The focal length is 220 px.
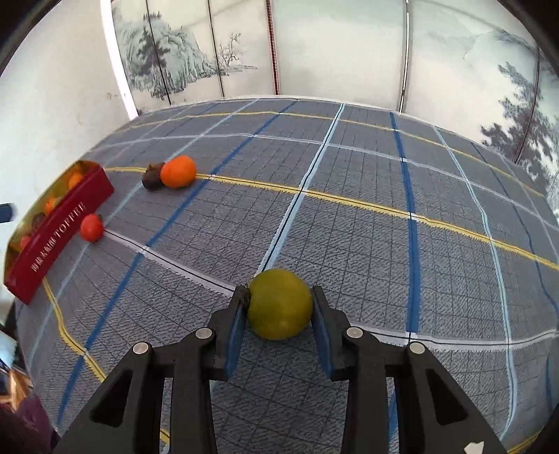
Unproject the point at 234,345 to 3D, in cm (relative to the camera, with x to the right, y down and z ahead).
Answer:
(-1.8, 4.4, 7.8)

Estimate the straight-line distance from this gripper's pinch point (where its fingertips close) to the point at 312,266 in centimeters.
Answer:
3.1

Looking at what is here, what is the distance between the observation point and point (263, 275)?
0.111m

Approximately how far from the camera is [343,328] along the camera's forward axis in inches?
3.21

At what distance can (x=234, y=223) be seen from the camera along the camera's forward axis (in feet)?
0.575

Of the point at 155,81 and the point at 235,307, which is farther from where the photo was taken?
the point at 155,81

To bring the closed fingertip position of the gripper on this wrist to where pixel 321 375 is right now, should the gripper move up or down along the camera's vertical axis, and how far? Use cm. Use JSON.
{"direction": "down", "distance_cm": 3.9}

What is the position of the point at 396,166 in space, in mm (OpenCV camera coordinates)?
(141, -85, 218)

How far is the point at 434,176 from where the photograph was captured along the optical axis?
0.205 metres

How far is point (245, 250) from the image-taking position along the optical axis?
15.7 centimetres

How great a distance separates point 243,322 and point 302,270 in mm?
59

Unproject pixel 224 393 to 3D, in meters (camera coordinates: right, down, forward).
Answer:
(-0.029, 0.086, 0.094)

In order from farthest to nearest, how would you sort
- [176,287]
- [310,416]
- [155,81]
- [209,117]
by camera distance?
[155,81] → [209,117] → [176,287] → [310,416]

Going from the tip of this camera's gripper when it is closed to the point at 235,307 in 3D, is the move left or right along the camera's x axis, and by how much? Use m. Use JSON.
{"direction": "left", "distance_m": 0.021}

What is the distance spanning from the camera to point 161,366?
61 mm

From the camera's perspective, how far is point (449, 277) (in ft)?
0.405

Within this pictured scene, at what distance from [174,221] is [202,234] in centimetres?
3.8

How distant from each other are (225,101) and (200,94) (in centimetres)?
87.7

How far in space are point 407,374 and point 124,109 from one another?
86.52 inches

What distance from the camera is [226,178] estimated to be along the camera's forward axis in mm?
219

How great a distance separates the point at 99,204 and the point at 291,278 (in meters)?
0.292

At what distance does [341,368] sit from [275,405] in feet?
0.182

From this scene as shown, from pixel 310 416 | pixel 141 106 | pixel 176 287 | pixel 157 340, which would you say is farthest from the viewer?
pixel 141 106

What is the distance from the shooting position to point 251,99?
456 millimetres

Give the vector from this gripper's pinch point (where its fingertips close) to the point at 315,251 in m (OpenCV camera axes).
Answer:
(0.025, -0.027, 0.022)

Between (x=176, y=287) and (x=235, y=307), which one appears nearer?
(x=235, y=307)

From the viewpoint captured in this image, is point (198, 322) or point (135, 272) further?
point (135, 272)
